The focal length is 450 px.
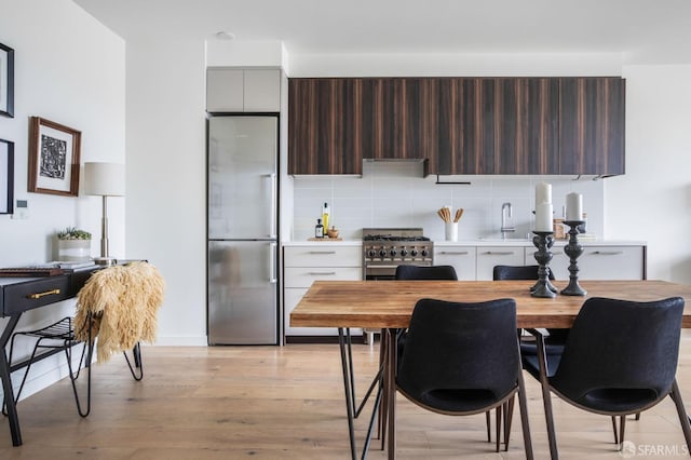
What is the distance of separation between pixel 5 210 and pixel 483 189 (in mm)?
3941

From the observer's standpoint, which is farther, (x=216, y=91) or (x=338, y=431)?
(x=216, y=91)

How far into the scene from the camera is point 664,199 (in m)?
4.56

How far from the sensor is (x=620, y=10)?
3398mm

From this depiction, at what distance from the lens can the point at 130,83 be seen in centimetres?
398

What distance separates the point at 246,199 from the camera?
3932 millimetres

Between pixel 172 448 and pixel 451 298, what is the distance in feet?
4.99

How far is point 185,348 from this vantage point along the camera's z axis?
154 inches

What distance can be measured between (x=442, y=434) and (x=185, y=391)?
1658 mm

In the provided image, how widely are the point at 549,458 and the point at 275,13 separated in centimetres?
342

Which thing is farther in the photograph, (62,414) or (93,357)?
(93,357)

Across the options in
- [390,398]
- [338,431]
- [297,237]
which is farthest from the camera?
[297,237]

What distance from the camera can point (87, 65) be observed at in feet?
11.3

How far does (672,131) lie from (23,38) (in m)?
5.63

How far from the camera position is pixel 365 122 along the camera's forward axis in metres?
4.17

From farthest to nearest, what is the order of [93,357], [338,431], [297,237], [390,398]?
1. [297,237]
2. [93,357]
3. [338,431]
4. [390,398]

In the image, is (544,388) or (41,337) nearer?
(544,388)

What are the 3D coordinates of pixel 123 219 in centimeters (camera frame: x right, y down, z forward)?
(-198, -9, 398)

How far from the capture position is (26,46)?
279 centimetres

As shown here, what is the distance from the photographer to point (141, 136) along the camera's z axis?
13.1 ft

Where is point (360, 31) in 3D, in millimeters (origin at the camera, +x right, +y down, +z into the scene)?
(125, -1692, 3812)

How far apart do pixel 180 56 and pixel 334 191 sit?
6.18 feet

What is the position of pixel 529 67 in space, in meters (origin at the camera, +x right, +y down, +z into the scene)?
(1.76, -1.55, 4.27)
